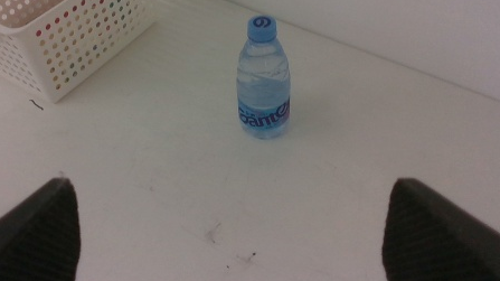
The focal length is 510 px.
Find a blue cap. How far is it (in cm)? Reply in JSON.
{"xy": [263, 24], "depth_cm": 52.6}
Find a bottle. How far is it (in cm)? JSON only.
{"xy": [263, 68], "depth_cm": 55.3}
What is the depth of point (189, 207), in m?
0.570
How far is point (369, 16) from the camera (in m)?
0.713
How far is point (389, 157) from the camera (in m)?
0.605
